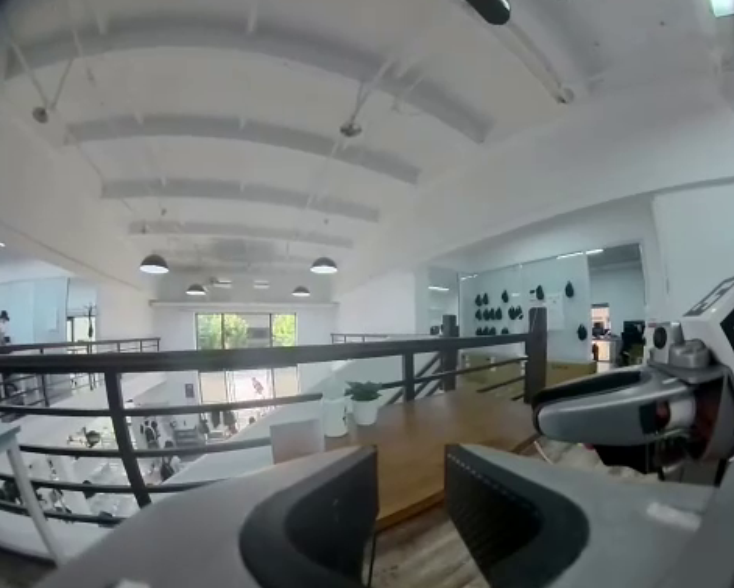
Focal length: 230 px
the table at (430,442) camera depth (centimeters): 60.7
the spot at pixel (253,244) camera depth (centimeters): 586.3
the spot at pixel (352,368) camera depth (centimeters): 254.6
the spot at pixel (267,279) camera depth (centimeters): 668.3
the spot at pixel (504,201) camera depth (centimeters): 239.4
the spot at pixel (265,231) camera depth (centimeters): 544.0
